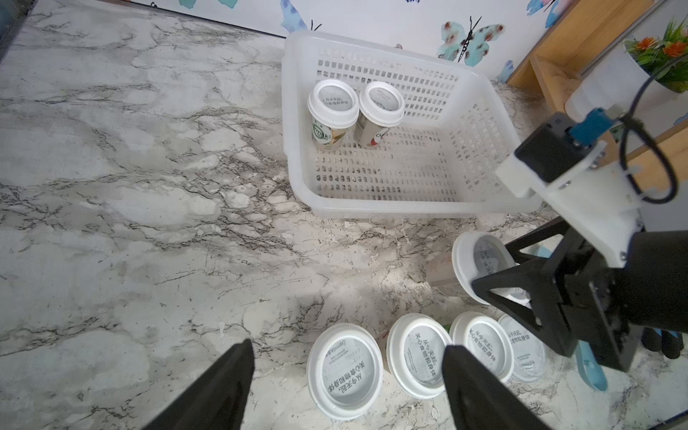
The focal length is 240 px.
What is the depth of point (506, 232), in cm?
43.5
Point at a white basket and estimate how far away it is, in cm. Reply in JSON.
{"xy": [426, 175], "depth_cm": 43.1}
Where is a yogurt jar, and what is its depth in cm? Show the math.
Pixel: (333, 99)
Endpoints: (312, 117), (358, 110)
Span in pixels = √((358 − 312)² + (117 − 110)²) = 47 px
Real span ≈ 6.3 cm
Depth = focal length × real span ÷ span in pixels = 240 × 6.3 ÷ 47 = 32.2 cm
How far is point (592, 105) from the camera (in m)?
0.482
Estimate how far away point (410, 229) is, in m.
0.382
